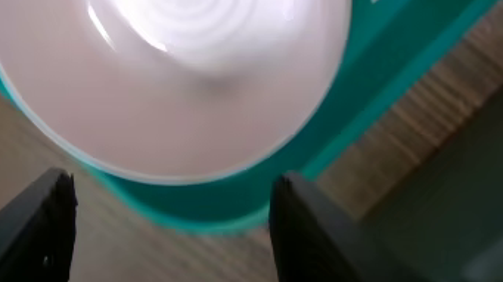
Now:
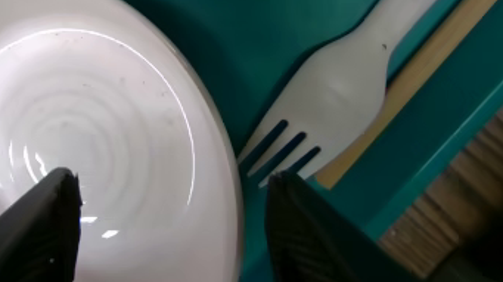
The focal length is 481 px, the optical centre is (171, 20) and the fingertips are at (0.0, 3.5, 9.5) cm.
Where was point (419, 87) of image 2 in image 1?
out of view
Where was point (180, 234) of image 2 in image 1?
[281, 47]
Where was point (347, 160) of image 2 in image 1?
out of view
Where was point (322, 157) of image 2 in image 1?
out of view
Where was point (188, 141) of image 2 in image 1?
out of view
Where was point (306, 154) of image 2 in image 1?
out of view
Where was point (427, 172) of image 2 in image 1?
out of view
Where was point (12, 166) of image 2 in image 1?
out of view
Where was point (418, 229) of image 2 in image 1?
out of view
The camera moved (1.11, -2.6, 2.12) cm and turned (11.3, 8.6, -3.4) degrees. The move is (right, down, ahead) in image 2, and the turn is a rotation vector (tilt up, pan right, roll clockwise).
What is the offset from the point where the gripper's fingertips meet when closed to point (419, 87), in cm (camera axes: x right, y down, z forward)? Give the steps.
In image 1: out of view, so can't triangulate
Depth: about 14.0 cm
Right of the camera = (x - centre x) * depth / focal length = (419 - 171) * 14.0 / 481 = 7.2 cm
Down from the camera = (y - centre y) * depth / focal length = (87 - 20) * 14.0 / 481 = 2.0 cm
From the fingertips = (right, down, depth) - fingertips = (7.2, 2.0, 14.0) - (0.0, 3.5, 9.5) = (7.2, -1.5, 4.5) cm
Would closing now pinch that exact spot? no
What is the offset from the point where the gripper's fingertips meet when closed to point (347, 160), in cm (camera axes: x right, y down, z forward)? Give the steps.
In image 1: out of view, so can't triangulate
Depth: about 14.3 cm
Right of the camera = (x - centre x) * depth / focal length = (347 - 171) * 14.3 / 481 = 5.2 cm
Down from the camera = (y - centre y) * depth / focal length = (160 - 20) * 14.3 / 481 = 4.2 cm
From the fingertips = (right, down, depth) - fingertips = (5.2, 4.2, 14.3) - (0.0, 3.5, 9.5) = (5.2, 0.7, 4.8) cm
Would closing now pinch that exact spot? no
